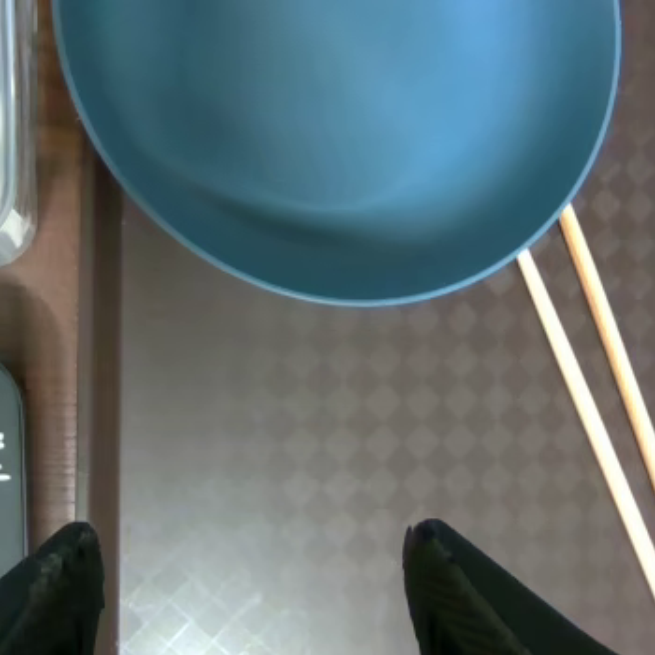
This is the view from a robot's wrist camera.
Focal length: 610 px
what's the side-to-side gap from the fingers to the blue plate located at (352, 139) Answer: I'd say 0.041 metres to the right.
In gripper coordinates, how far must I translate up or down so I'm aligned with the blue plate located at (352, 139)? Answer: Move 0.035 metres up.
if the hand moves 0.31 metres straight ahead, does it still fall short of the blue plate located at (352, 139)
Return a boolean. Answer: false
